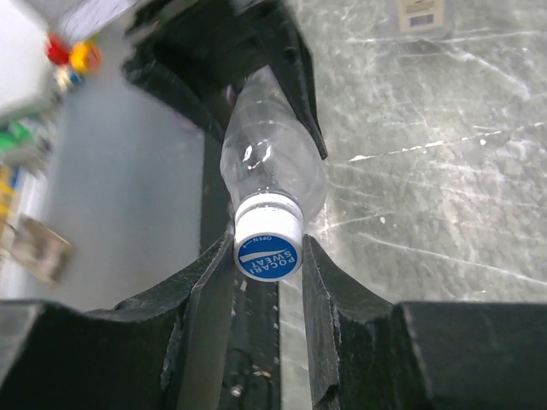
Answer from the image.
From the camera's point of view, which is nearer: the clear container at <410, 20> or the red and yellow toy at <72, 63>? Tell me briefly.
Should be the clear container.

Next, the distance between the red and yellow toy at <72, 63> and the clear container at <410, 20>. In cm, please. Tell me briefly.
Close to 67.3 centimetres.

